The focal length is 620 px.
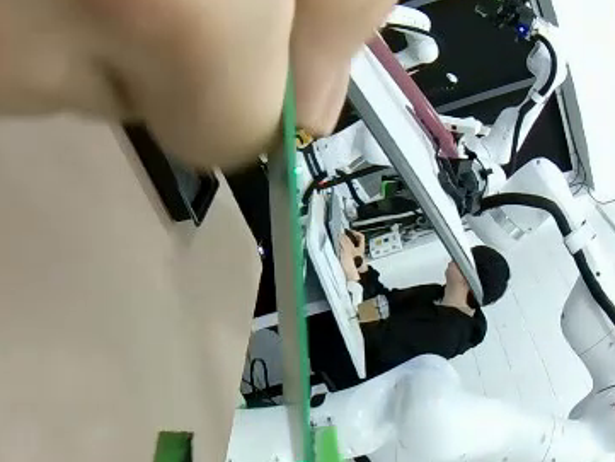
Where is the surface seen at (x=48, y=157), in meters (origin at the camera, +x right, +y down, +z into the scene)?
(-0.218, -0.066, 0.492)

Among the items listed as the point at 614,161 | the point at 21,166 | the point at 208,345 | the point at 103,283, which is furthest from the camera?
the point at 614,161

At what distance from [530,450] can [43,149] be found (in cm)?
79.4

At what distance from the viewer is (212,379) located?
0.668 m

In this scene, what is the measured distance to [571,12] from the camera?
3843 millimetres

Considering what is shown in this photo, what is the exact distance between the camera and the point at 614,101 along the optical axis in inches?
160.76

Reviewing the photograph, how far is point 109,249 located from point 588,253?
753 millimetres

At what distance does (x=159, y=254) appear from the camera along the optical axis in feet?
2.116

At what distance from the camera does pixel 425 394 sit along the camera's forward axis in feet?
2.909

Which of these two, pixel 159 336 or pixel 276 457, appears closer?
pixel 159 336

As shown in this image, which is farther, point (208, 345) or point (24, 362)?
point (208, 345)

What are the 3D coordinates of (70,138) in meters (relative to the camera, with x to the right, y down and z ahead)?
(-0.217, -0.089, 0.542)

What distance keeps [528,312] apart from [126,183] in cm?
356.4

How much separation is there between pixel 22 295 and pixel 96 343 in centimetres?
9.0

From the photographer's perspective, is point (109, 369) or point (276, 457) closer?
point (109, 369)

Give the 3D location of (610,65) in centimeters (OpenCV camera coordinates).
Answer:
(216.6, -121.4, 396.5)

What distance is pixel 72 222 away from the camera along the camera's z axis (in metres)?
0.501

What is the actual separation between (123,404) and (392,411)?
52.5cm

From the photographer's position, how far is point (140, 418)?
0.497m

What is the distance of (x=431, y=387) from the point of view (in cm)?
89.6

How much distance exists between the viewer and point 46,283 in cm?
43.5

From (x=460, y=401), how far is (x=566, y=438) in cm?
19.2

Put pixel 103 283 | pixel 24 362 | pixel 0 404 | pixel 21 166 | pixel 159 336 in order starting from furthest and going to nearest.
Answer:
pixel 159 336, pixel 103 283, pixel 21 166, pixel 24 362, pixel 0 404
